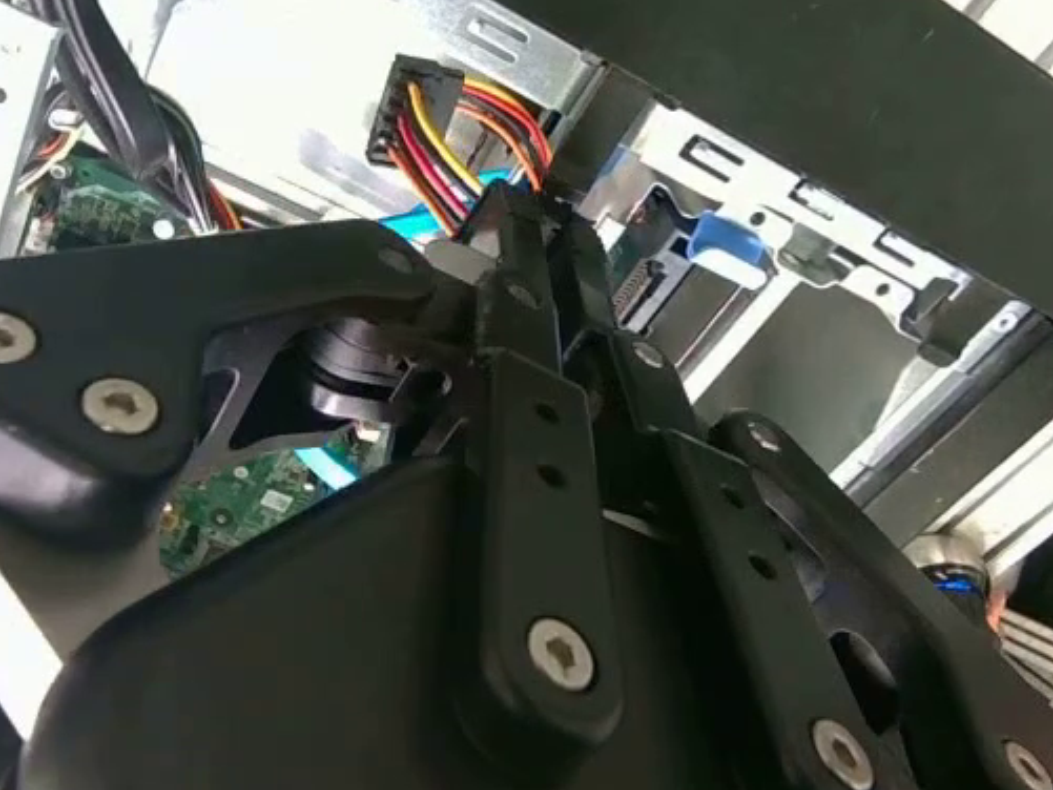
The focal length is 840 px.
> Teleop here, how wide is the blue plastic latch seen at (724, 248) so I can set the jaws? No need to be exact.
1 centimetre.
> I want to know how far the blue plastic latch seen at (724, 248) is from the camera. No need to be exact.
17 centimetres.
